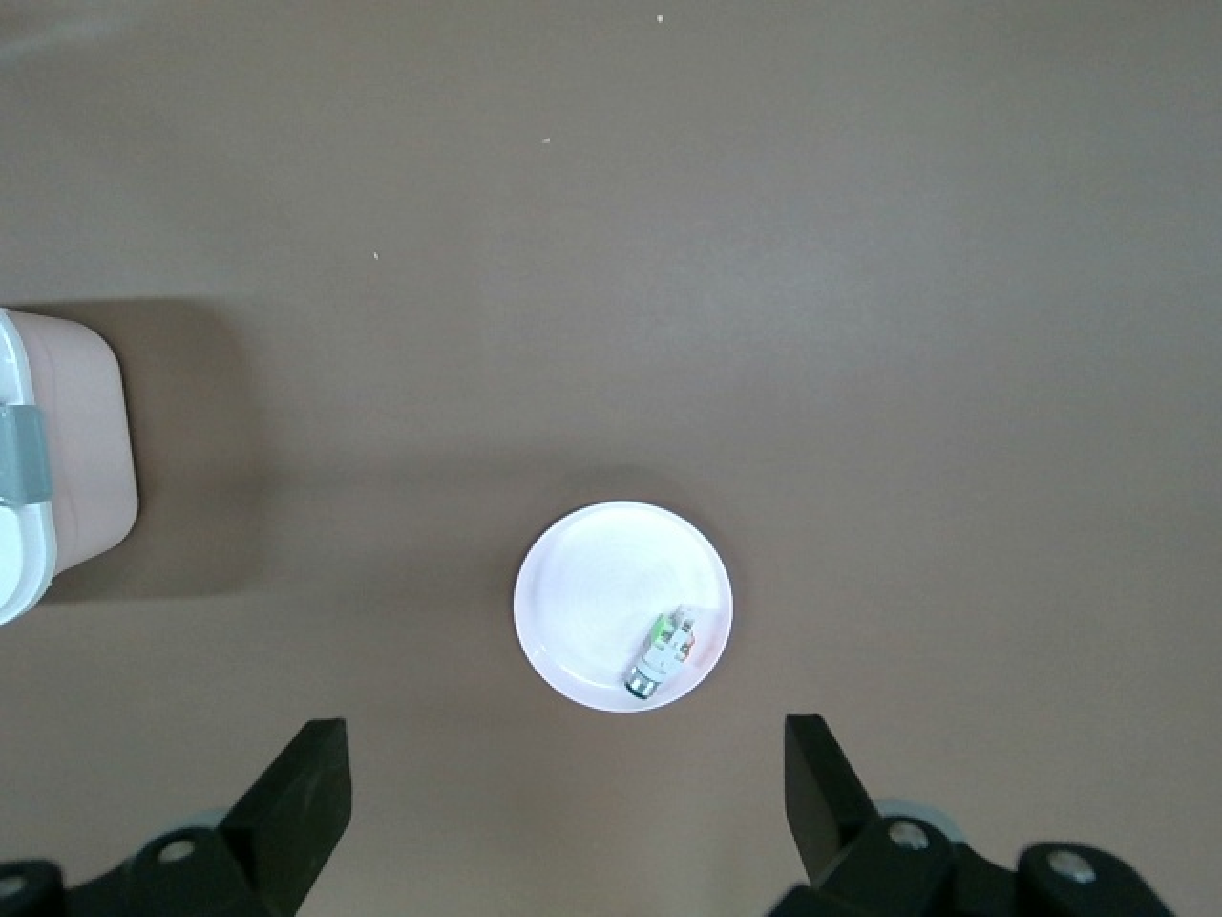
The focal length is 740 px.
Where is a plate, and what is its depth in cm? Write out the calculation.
Pixel: (617, 564)
Endpoints: (514, 607), (732, 607)
Span in the image = 732 - 514 = 218 px
Real span ≈ 18.4 cm
Depth = focal length · real span / span in the image = 740 · 18.4 / 218 = 62.5 cm
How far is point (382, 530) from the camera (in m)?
0.635
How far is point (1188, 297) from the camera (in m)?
0.595
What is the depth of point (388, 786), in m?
0.665
